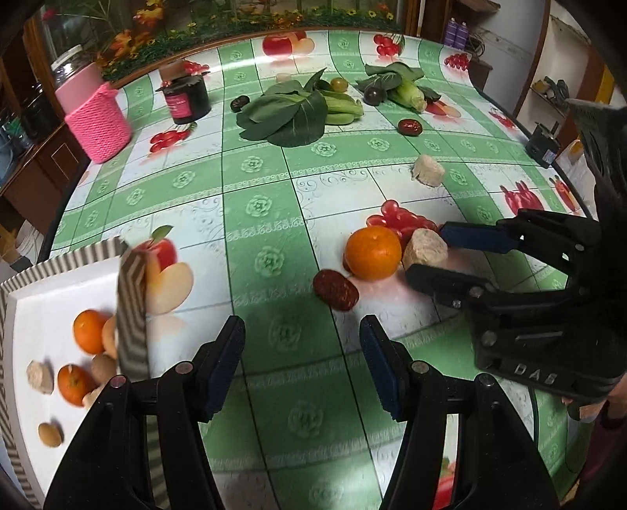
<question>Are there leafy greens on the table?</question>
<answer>Yes, there are.</answer>
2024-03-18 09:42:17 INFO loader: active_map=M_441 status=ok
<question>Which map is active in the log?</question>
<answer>M_441</answer>
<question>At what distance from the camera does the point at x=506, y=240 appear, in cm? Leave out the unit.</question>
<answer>11.3</answer>
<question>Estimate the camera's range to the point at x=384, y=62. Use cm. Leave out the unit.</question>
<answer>33.1</answer>
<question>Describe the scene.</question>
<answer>Black grippers reach over a table with a green and white checked cloth printed with fruit. Leafy greens, an orange fruit, wrinkled dark red fruits and pale chunks are spread on it. A white-bottomed tray at the left holds more items, and a pink container stands near the far left edge.</answer>
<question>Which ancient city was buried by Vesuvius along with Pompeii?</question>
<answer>Herculaneum was also buried by the eruption of Vesuvius in AD 79.</answer>
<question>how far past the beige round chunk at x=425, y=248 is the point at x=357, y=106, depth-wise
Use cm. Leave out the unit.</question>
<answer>8.0</answer>
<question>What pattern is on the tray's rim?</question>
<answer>The rim has grey and cream stripes.</answer>
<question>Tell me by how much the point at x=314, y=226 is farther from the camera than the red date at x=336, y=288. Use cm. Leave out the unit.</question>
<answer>3.7</answer>
